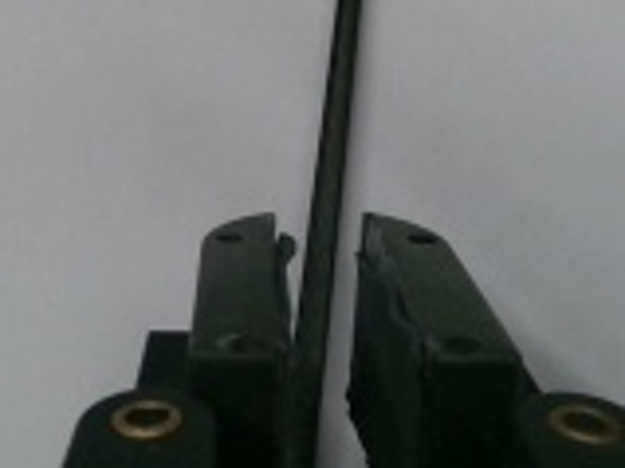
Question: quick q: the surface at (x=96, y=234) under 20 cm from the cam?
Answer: yes

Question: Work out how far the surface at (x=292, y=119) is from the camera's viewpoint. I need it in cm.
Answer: 15.2 cm

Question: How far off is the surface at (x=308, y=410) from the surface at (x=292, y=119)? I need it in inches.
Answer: 2.2 in

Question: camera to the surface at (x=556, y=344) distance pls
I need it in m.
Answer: 0.132 m

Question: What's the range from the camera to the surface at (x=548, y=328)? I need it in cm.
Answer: 13.3 cm

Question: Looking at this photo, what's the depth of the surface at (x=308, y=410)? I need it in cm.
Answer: 11.7 cm

